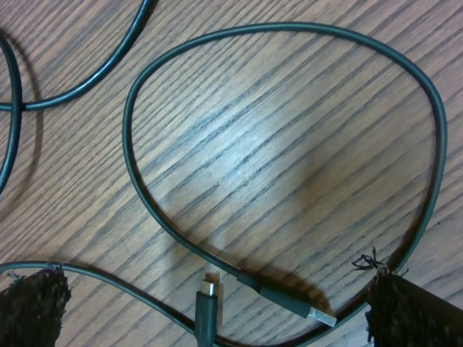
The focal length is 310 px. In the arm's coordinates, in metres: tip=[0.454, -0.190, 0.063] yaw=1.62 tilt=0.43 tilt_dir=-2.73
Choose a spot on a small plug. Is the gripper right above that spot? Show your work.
Small plug: pixel (206, 304)
Going straight down, the gripper lands at: (243, 236)
Gap right in the picture ~ -0.017 m
Gap up in the picture ~ -0.032 m
Picture right, in the arm's axes = (cos(yaw), sin(yaw)) = (cos(1.62), sin(1.62)) = (-0.049, 0.999)
Picture up, in the arm's axes = (-sin(yaw), cos(yaw)) = (-0.999, -0.049)
Move = gap right * picture right + gap up * picture up = -0.017 * (-0.049, 0.999) + (-0.032) * (-0.999, -0.049) = (0.033, -0.015) m
Target = tip + move = (0.454, -0.190) + (0.033, -0.015) = (0.487, -0.205) m
Length of the move = sqrt(0.033**2 + (-0.015)**2) = 0.036 m
Lined up (within 0.02 m)? 0.036 >= 0.02, so no
